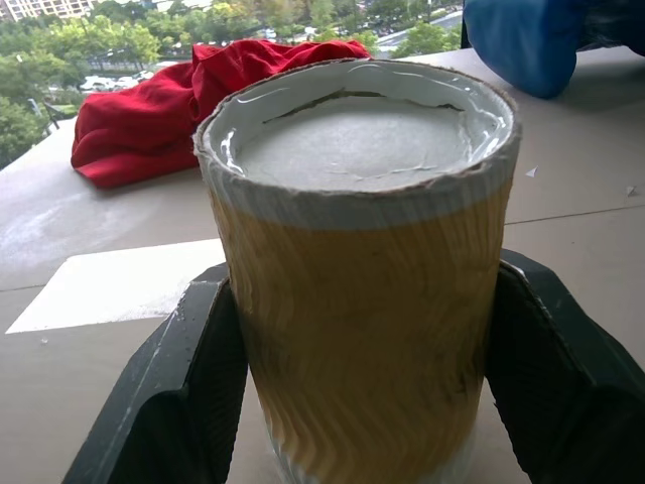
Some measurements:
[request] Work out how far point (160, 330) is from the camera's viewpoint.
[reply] 2.6 inches or so.
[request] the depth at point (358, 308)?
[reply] About 2.4 inches from the camera.
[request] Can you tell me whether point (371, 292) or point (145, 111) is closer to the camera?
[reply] point (371, 292)
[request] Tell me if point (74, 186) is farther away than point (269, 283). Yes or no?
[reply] Yes
